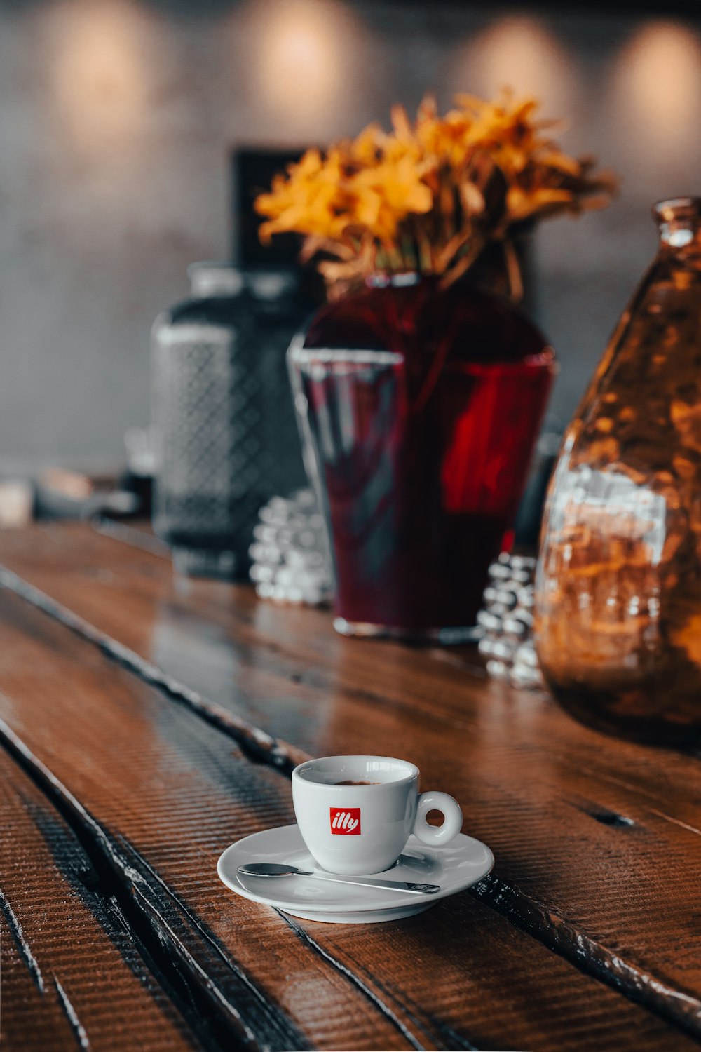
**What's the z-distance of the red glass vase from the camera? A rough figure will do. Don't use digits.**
one hundred twenty-five centimetres

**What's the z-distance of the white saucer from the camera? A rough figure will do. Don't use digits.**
eighty centimetres

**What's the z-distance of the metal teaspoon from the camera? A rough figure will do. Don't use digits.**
eighty-one centimetres

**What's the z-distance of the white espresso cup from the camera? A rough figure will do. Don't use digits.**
eighty centimetres

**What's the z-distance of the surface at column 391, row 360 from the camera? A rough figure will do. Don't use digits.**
one hundred twenty-five centimetres

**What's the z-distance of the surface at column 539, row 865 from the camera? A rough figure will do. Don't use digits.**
eighty-five centimetres

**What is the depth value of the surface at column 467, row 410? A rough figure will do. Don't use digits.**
one hundred twenty-five centimetres

